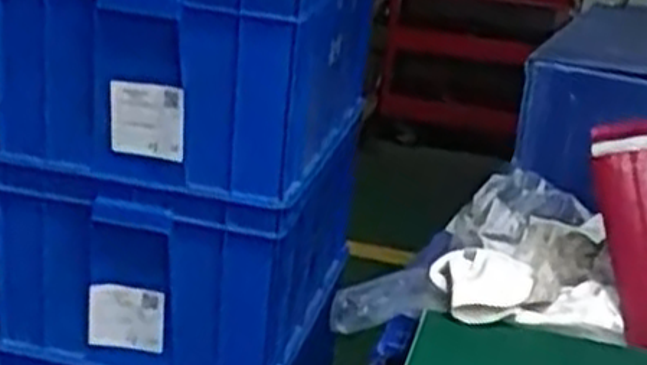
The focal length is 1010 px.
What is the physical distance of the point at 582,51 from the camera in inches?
53.66

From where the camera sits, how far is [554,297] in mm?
1125

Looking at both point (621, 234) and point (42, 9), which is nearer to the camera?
point (621, 234)

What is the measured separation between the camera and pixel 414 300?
113.9 cm

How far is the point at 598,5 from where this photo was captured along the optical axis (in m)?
1.944

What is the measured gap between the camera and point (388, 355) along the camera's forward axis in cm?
111.4

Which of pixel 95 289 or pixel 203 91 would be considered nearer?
pixel 203 91

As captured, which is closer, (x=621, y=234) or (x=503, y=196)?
(x=621, y=234)

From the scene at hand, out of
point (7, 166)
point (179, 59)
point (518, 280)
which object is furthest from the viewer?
point (7, 166)

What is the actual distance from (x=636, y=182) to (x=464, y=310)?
0.772ft

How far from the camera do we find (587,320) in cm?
111.5

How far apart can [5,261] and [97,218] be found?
0.549 ft

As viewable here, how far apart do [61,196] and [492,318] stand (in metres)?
0.616

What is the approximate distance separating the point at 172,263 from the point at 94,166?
0.537 ft

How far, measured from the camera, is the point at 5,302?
143.2 cm

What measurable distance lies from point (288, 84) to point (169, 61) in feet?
0.499

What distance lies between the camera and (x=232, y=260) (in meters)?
1.335

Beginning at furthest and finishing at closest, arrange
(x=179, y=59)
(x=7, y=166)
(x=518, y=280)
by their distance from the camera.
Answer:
(x=7, y=166) > (x=179, y=59) > (x=518, y=280)

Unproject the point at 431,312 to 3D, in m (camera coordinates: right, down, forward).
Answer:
(0.117, 0.140, 1.089)

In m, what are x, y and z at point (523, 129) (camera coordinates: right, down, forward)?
(0.318, -0.085, 1.583)

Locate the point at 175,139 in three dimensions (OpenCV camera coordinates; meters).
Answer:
(-0.187, -0.055, 1.284)

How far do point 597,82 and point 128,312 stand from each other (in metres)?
0.723

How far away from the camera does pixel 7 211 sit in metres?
1.391
